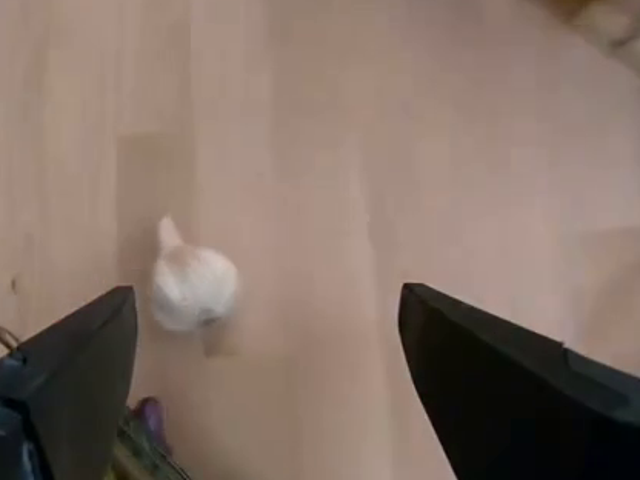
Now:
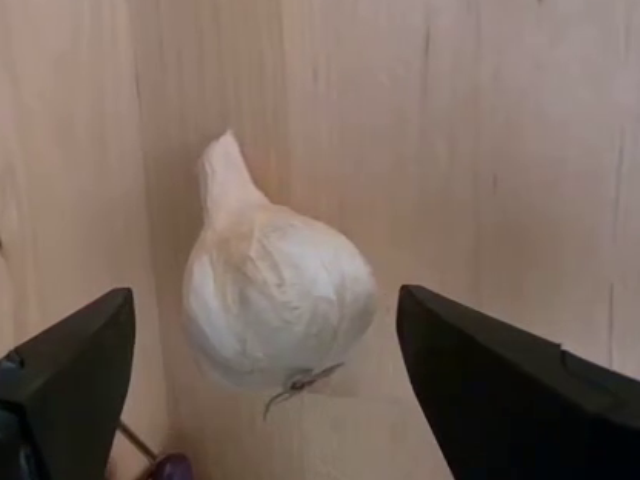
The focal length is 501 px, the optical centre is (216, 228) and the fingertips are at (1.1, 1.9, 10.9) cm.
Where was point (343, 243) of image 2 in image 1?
[227, 258]
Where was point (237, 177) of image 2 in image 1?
[174, 235]
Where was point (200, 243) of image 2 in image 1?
[161, 258]
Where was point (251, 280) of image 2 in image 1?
[188, 265]
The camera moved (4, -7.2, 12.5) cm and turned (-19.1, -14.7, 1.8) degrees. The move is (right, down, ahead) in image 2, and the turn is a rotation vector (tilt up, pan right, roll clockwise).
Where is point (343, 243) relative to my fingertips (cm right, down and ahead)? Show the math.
In image 1: (227, 258)
Lens distortion: small
With the camera's turn undone = (227, 258) rotated by (19.1, 14.7, -1.8) degrees = (362, 82)
Disparity in y = 82 - 243 = -161 px
Pixels from centre = 82 - 228 = -146 px
Depth = (focal length * move down - pixels from centre * move ahead) / disparity = (501 * (-7.2) - (-146) * 12.5) / (-161) = (-3607.2 - (-1825)) / (-161) = -1782.2 / (-161) = 11.1 cm
Right of the camera = (x - centre x) * depth / focal length = (343 - 216) * 11.1 / 501 = 2.8 cm
Down from the camera = (y - centre y) * depth / focal length = (243 - 228) * 11.1 / 501 = 0.3 cm
Offset = (right, down, depth) - fingertips = (2.8, 0.3, 11.1) - (1.1, 1.9, 10.9) = (1.7, -1.6, 0.2) cm
Between the fingers? maybe
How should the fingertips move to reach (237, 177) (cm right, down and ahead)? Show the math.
In image 1: (174, 235)
Lens distortion: small
With the camera's turn undone = (174, 235) rotated by (19.1, 14.7, -1.8) degrees = (303, 60)
Disparity in y = 60 - 177 = -117 px
Pixels from centre = 60 - 228 = -168 px
Depth = (focal length * move down - pixels from centre * move ahead) / disparity = (501 * (-7.2) - (-168) * 12.5) / (-117) = (-3607.2 - (-2100)) / (-117) = -1507.2 / (-117) = 12.9 cm
Right of the camera = (x - centre x) * depth / focal length = (237 - 216) * 12.9 / 501 = 0.5 cm
Down from the camera = (y - centre y) * depth / focal length = (177 - 228) * 12.9 / 501 = -1.3 cm
Offset = (right, down, depth) - fingertips = (0.5, -1.3, 12.9) - (1.1, 1.9, 10.9) = (-0.6, -3.2, 2.0) cm
Between the fingers? no
